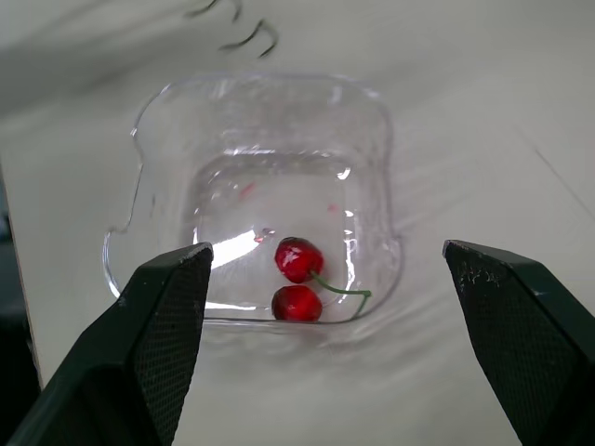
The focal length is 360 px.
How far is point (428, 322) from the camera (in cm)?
22.9
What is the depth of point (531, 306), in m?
0.066
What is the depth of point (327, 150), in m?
0.282
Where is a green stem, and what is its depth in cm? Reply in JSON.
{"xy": [366, 293], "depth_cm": 23.7}
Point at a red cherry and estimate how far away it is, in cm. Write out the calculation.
Location: (296, 302)
Endpoints: (271, 303), (321, 303)
Apparent size = 321 - 271 = 50 px
Physical size ≈ 2.9 cm
Depth = focal length × physical size / apparent size = 360 × 2.9 / 50 = 20.9 cm
